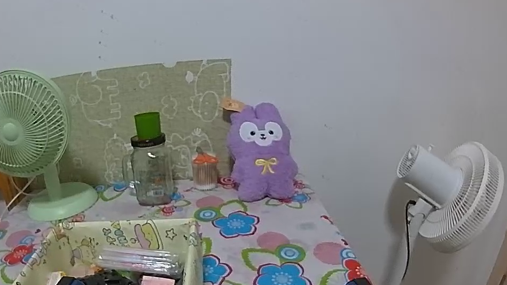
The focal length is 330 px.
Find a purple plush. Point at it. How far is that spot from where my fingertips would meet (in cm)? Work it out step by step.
Where the fingertips would meet: at (215, 280), depth ≈ 12.9 cm
Purple plush: at (258, 135), depth ≈ 67.3 cm
Ahead = object depth − fingertip depth = 67.3 − 12.9 = 54.4 cm
Right of the fingertips ≈ 9.4 cm
Down from the fingertips ≈ -14.8 cm
Straight-line distance = √(ahead² + right² + down²) = √(54.4² + 9.4² + (-14.8)²) = 57.2 cm
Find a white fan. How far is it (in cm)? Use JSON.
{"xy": [460, 188], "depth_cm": 60.6}
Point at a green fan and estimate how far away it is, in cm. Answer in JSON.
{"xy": [18, 116], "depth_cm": 50.5}
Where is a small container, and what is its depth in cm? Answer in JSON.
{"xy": [205, 171], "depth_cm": 71.6}
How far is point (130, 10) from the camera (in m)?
0.646
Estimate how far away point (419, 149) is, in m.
0.637
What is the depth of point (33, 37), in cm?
65.1
